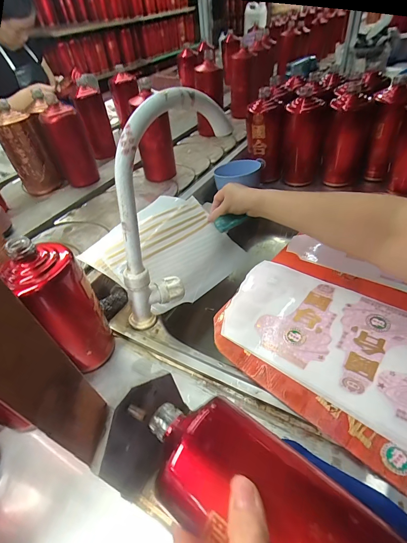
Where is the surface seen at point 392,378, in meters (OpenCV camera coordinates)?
(0.214, 0.120, 0.332)

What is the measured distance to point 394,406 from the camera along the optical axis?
31.1cm

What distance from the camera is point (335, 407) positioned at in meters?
0.32

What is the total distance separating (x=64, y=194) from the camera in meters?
0.64

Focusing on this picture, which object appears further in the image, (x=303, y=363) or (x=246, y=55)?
(x=246, y=55)

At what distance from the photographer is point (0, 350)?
151 millimetres

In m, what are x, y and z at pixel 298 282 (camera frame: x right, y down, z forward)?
(0.151, 0.018, 0.464)

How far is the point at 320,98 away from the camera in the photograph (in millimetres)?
548

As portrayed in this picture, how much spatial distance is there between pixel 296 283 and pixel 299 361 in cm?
13.7

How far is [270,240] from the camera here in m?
0.67

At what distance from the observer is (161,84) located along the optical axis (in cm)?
98.4

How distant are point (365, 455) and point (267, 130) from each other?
597mm

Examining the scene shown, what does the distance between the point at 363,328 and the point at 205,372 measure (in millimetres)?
214

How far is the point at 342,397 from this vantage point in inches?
12.86

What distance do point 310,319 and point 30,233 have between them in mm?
527

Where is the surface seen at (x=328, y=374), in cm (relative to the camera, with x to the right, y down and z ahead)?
(14.8, 12.2, 34.9)

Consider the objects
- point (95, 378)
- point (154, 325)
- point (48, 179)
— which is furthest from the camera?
point (48, 179)

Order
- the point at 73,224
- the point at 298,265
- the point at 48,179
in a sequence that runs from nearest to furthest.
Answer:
1. the point at 298,265
2. the point at 73,224
3. the point at 48,179

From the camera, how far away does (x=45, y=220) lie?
59.5 centimetres

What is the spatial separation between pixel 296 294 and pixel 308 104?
355 millimetres

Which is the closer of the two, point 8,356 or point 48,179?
point 8,356

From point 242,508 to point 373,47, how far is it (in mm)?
928

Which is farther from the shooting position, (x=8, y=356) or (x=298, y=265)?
(x=298, y=265)
